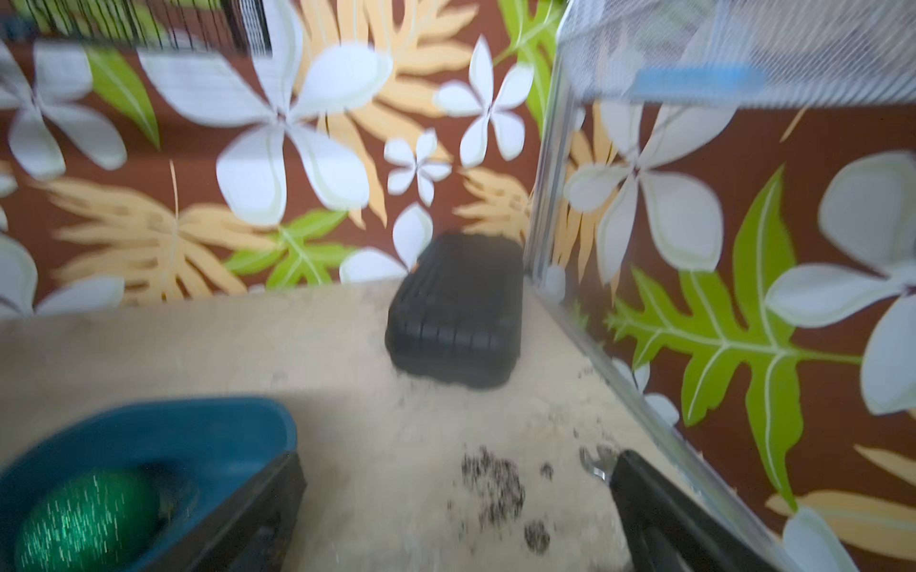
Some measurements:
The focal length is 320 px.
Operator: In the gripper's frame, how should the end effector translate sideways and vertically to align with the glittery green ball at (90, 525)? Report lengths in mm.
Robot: Shift 210 mm left and 109 mm down.
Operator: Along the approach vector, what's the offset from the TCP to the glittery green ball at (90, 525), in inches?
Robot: That'd be 1.7 in.
